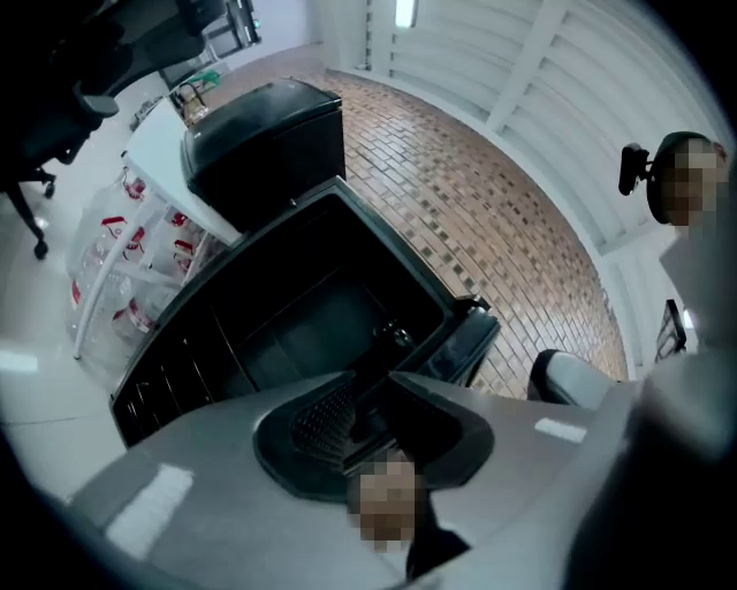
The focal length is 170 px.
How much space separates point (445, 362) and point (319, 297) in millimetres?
439

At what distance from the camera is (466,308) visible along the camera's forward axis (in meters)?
0.24

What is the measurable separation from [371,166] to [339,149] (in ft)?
1.06

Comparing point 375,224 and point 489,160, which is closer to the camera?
point 375,224

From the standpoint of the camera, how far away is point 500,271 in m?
0.66

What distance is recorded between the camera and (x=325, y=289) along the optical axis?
1.813 feet

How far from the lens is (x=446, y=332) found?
0.24 m

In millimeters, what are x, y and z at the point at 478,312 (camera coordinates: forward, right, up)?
(212, 147, -30)

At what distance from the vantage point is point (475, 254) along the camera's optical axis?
0.67m

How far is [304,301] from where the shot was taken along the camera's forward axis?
541 mm

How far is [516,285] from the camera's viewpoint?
0.65 metres

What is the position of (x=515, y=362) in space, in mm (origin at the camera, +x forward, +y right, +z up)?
(575, 611, -303)

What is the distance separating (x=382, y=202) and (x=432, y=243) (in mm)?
283

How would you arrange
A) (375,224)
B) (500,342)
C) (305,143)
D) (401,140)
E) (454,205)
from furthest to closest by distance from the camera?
1. (401,140)
2. (454,205)
3. (500,342)
4. (305,143)
5. (375,224)

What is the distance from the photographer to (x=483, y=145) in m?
0.87

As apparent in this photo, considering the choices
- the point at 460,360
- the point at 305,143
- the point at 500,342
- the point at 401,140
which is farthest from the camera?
the point at 401,140

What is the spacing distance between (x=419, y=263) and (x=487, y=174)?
1032mm

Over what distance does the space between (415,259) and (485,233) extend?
66.4cm

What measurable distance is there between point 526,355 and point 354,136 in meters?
1.45

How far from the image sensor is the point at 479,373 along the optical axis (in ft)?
1.85

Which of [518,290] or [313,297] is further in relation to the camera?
[518,290]

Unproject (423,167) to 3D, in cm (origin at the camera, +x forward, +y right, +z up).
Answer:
(77.5, 27.6, 64.5)
